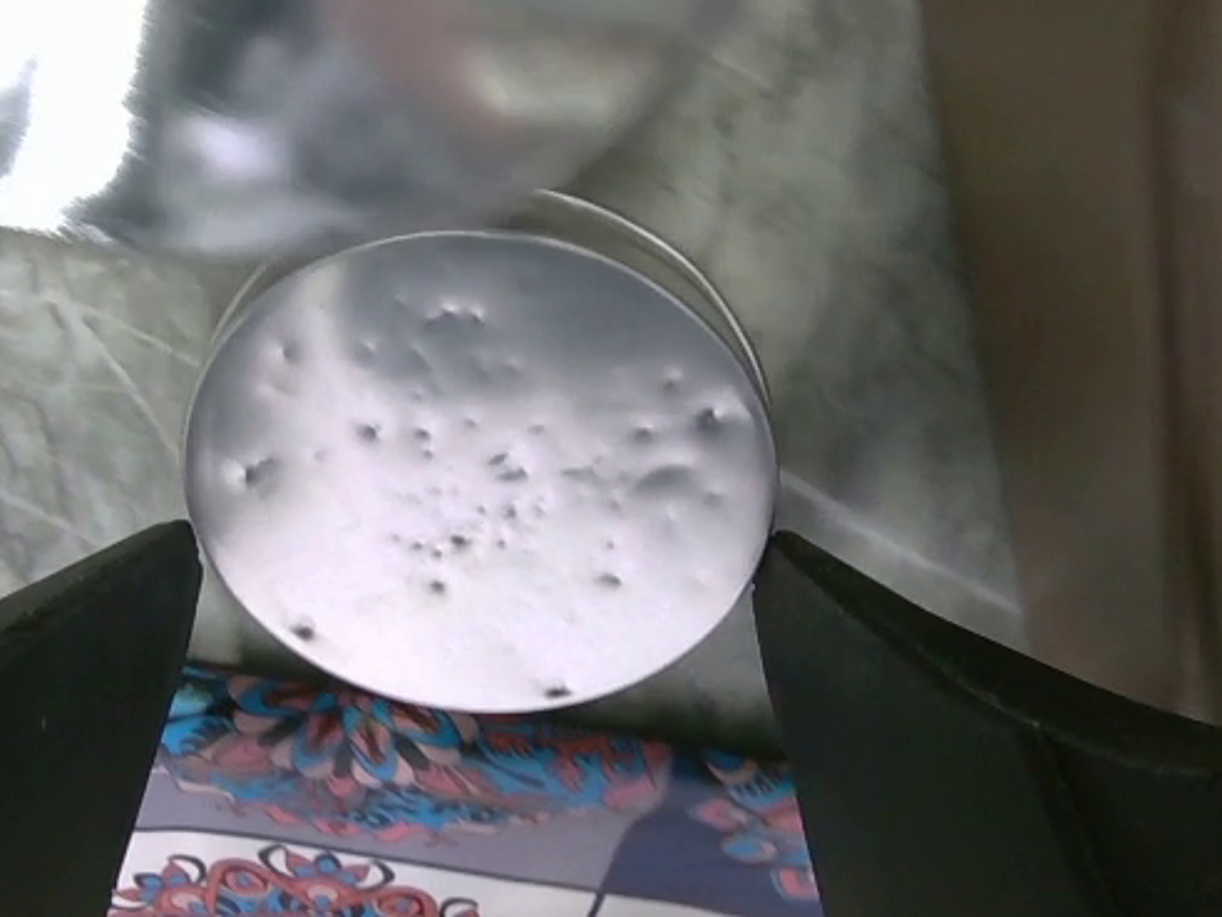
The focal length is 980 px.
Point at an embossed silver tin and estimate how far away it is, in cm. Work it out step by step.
Position in the image: (480, 458)
Opposite edges: (201, 544), (765, 395)
Size in the image = sqrt((765 - 201)^2 + (544 - 395)^2) = 583 px
Actual size: about 8.3 cm
Depth = focal length * actual size / size in the image = 980 * 8.3 / 583 = 14.0 cm
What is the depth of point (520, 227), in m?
0.122
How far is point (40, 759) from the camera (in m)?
0.102
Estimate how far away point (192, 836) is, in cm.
20.1
